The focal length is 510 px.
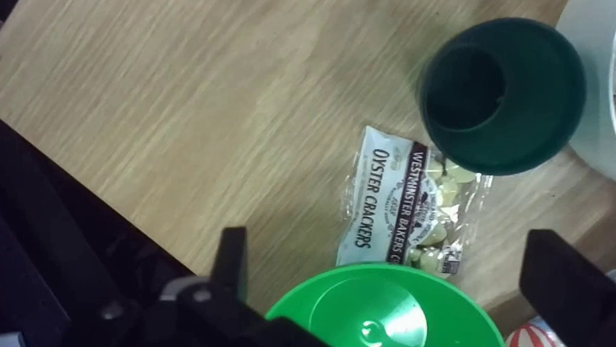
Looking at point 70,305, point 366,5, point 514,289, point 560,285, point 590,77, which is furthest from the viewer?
point 70,305

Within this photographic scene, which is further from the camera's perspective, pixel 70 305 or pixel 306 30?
pixel 70 305

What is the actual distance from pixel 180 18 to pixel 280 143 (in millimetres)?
101

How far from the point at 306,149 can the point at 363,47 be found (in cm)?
7.4

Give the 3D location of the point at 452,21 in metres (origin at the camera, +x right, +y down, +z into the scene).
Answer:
(0.088, -0.093, 0.316)

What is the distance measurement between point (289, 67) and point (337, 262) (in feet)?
0.447

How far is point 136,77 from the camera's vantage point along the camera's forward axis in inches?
13.13

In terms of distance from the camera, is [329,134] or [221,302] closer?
[221,302]

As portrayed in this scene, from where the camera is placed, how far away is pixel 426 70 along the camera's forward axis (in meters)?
0.317

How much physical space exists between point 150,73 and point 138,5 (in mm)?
42

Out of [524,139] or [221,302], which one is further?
[524,139]

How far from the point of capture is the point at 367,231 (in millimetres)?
341

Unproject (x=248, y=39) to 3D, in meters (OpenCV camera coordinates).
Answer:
(-0.038, -0.085, 0.324)

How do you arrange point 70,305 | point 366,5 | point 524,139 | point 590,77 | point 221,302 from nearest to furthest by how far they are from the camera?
point 221,302 < point 590,77 < point 524,139 < point 366,5 < point 70,305

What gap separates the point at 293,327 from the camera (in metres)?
0.095

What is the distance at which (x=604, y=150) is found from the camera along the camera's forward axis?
270 millimetres

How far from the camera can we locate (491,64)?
1.031 feet

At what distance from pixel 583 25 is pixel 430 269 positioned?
0.170m

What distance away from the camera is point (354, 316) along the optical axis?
13.82 inches

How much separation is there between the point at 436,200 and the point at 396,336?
0.101 meters

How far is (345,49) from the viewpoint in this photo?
323 millimetres

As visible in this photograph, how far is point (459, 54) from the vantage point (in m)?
0.312

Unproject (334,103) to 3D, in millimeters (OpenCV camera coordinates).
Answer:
(17, -45, 330)
